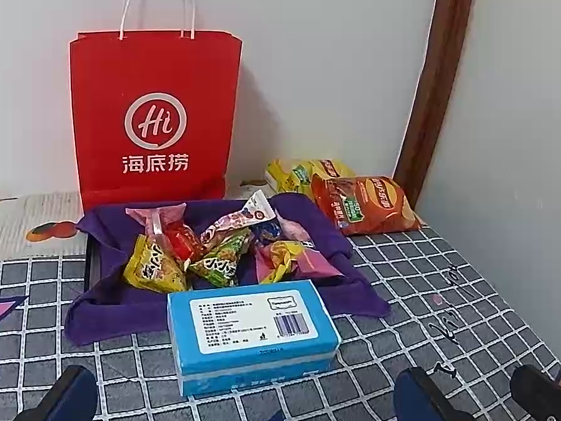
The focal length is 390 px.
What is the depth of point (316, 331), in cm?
36.3
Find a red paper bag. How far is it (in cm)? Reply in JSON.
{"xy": [152, 98], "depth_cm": 46.5}
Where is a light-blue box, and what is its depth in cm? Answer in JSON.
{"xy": [271, 332], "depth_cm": 35.5}
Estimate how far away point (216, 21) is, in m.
0.53
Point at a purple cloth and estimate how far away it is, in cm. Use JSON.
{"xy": [111, 309], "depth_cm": 38.1}
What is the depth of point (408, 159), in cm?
81.9
